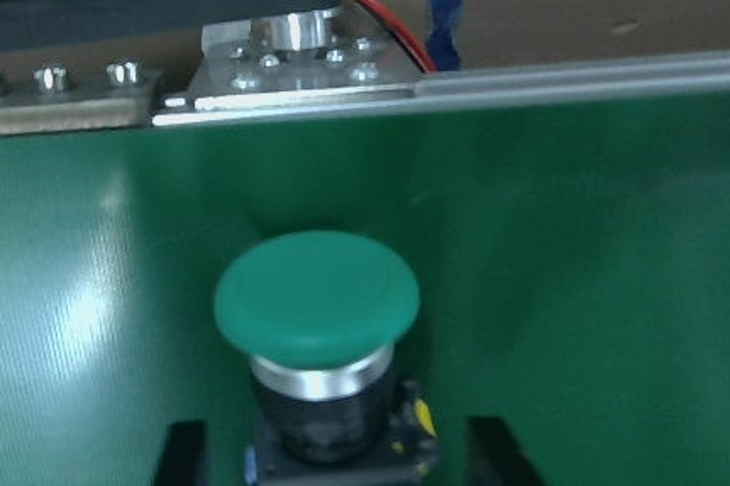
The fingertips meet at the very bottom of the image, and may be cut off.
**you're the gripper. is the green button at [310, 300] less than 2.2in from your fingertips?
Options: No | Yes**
Yes

